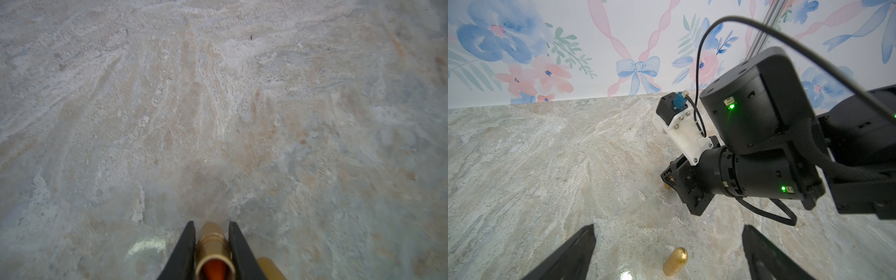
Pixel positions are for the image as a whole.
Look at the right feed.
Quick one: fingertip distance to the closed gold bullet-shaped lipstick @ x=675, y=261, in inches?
5

